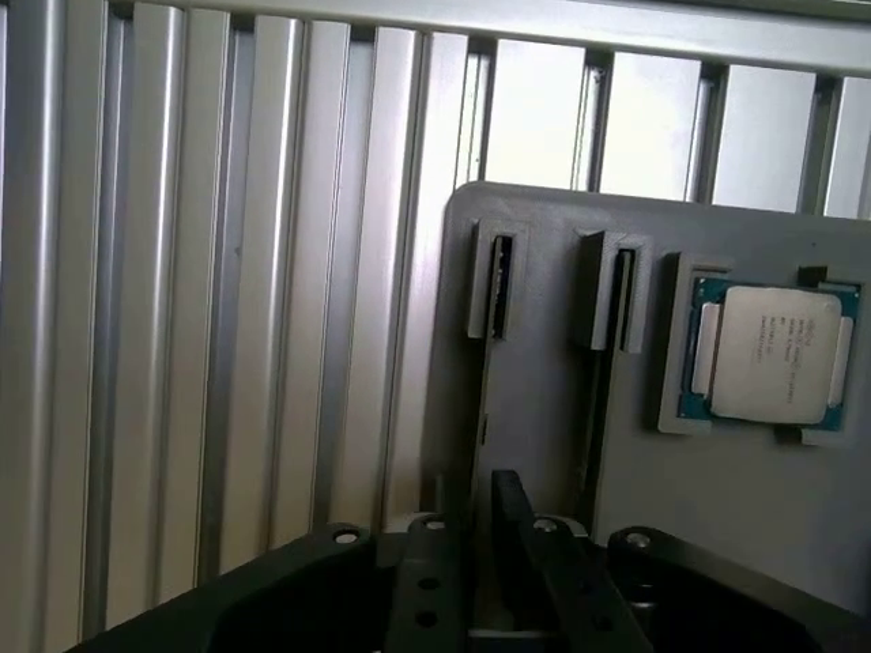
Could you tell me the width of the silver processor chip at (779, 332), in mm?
about 38 millimeters
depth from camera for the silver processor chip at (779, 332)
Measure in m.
about 0.165 meters
